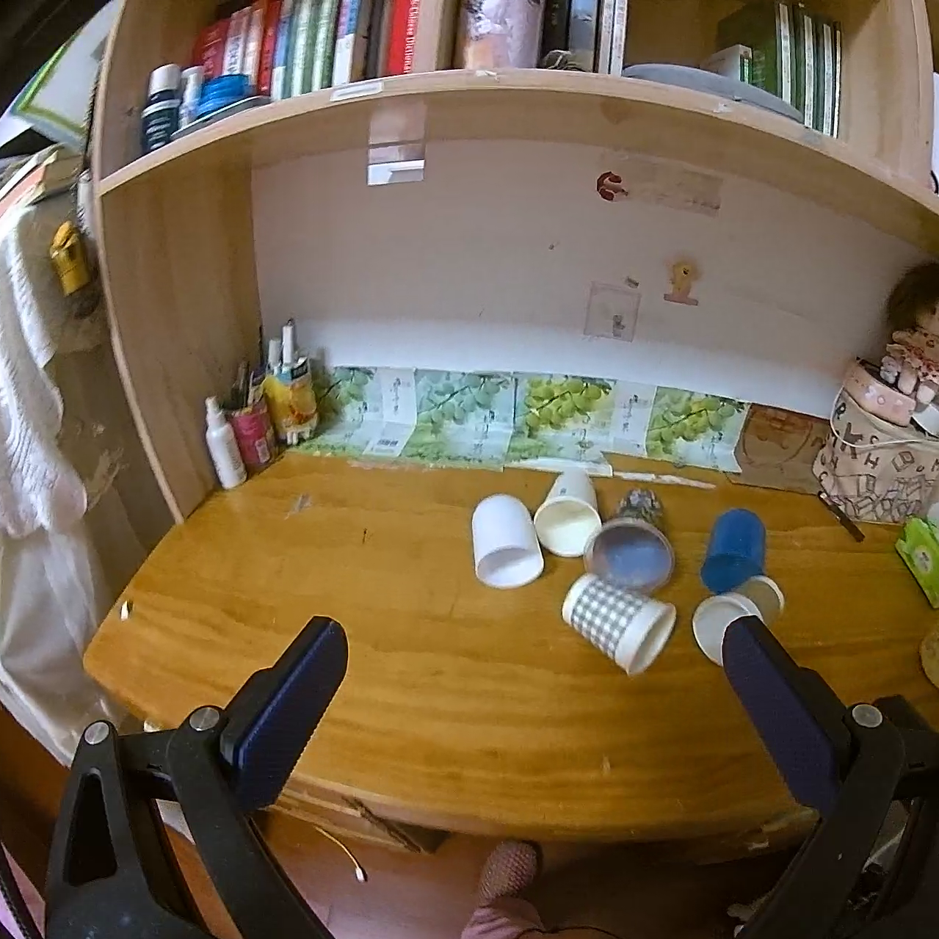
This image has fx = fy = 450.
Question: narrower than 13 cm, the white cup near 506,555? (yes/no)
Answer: Yes.

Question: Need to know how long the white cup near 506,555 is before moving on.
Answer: About 9.7 cm.

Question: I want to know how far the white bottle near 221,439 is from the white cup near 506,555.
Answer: About 41.4 cm.

